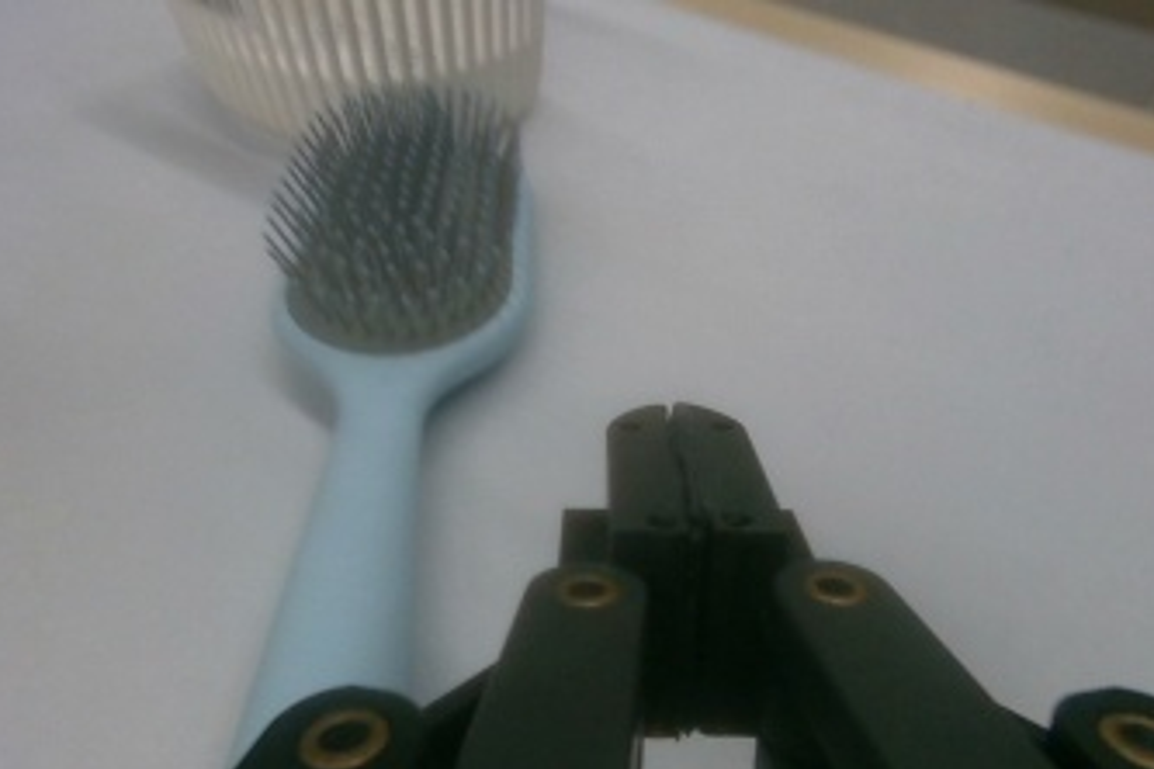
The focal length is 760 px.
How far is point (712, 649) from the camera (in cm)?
7.7
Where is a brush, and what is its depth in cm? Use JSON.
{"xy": [400, 209], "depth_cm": 20.9}
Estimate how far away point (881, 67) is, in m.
0.412
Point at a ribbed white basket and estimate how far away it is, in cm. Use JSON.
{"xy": [289, 53], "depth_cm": 25.6}
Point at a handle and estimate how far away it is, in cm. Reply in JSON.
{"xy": [341, 639], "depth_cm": 14.0}
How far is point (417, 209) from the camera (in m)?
0.209
